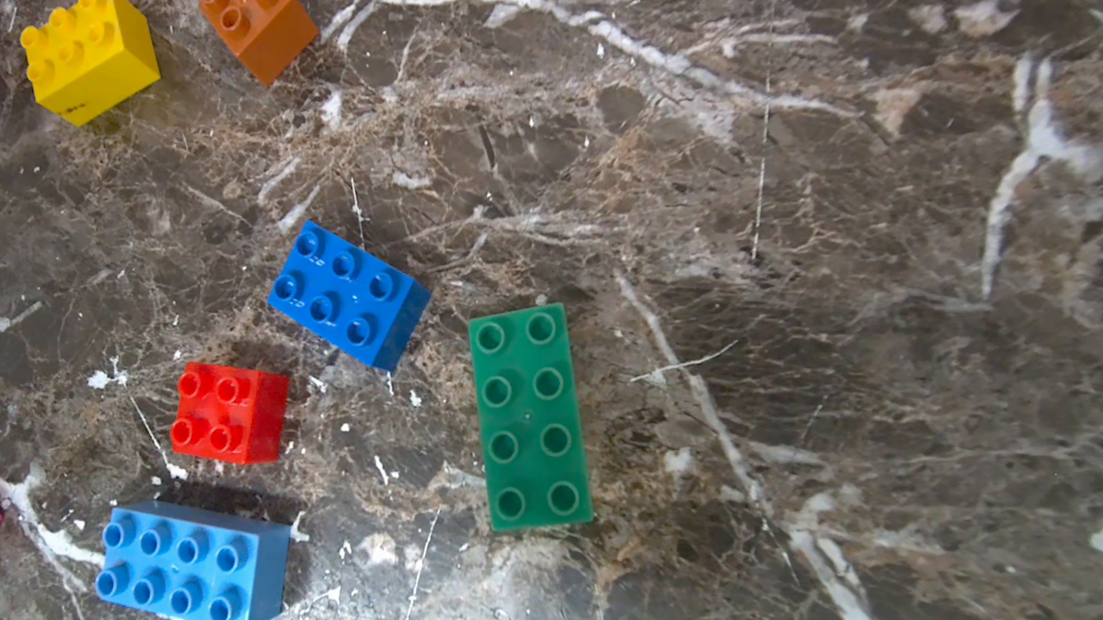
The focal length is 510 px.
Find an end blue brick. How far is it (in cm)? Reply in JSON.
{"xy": [354, 300], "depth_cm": 17.7}
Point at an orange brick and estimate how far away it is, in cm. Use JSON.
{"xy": [253, 10], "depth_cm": 19.9}
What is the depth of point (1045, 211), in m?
0.15
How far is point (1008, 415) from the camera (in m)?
0.15
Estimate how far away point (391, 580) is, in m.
0.18
